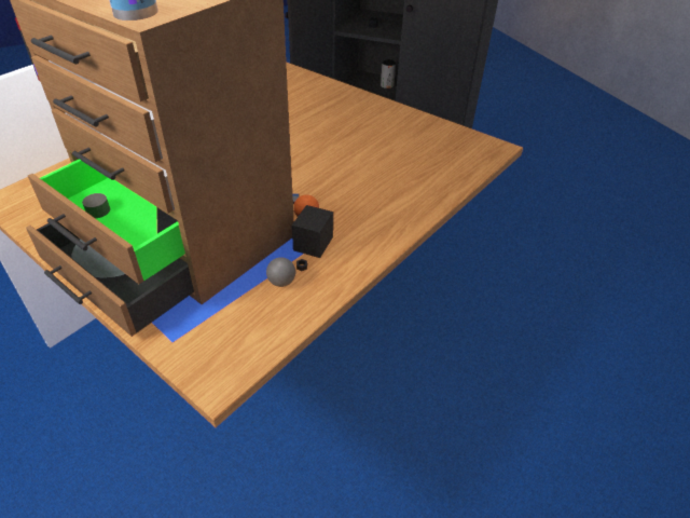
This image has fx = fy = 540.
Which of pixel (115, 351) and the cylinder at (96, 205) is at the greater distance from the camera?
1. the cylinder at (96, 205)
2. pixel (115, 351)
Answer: 2
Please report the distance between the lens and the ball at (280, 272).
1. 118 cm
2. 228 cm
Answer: 1
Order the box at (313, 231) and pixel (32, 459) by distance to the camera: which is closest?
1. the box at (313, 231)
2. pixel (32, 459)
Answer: 1
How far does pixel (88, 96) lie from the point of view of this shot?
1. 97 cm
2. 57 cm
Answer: 1
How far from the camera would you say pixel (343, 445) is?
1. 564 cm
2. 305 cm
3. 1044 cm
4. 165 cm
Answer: 4
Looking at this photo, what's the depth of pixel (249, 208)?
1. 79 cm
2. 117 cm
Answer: 2
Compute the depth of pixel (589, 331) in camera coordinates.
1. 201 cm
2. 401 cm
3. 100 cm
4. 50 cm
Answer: 1
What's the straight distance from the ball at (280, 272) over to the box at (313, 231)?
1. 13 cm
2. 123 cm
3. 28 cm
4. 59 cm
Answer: 1
